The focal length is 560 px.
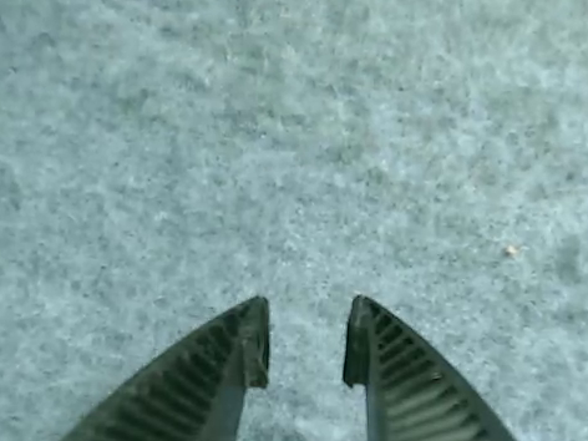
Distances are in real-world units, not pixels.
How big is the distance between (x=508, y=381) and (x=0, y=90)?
158 mm

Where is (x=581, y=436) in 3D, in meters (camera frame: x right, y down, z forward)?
(0.080, 0.060, 0.157)

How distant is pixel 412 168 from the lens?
0.157 meters

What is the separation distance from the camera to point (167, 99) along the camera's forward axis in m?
0.152

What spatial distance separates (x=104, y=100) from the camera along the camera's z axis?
0.151 meters

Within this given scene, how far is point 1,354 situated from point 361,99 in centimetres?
11.6

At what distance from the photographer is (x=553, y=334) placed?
15.7cm

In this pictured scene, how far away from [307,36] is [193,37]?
1.23 inches

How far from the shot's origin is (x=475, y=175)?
15.9 cm

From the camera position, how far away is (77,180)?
0.150 m

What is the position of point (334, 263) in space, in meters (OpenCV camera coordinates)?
(0.011, 0.012, 0.154)

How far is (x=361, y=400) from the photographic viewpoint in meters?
0.153

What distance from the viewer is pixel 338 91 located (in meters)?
0.157

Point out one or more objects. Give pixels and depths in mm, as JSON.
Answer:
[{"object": "bare grey bench", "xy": [391, 97], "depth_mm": 158}]

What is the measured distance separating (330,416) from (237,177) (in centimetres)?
6.9
